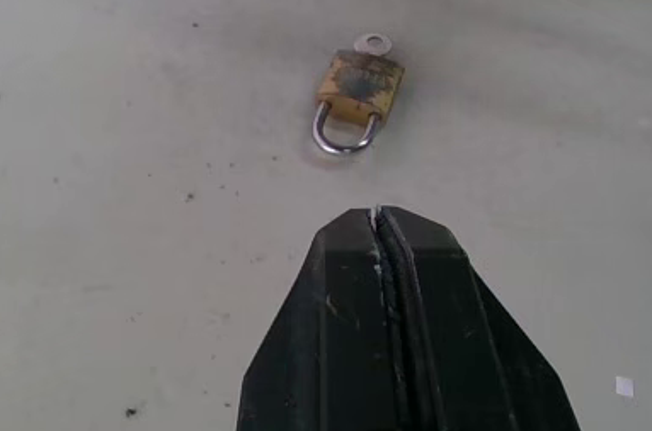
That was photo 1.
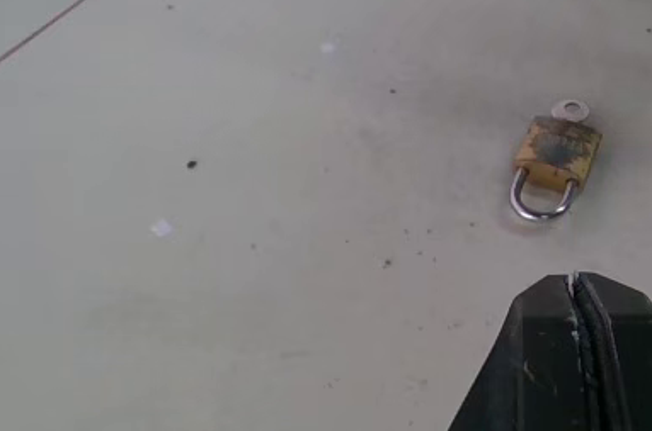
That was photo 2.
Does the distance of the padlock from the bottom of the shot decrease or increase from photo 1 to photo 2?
Decrease.
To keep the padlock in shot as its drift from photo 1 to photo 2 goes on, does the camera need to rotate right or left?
Right.
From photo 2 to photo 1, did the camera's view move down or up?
Down.
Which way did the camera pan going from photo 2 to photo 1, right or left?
Right.
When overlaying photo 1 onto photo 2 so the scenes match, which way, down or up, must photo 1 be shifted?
Down.
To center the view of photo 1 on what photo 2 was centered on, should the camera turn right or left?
Left.
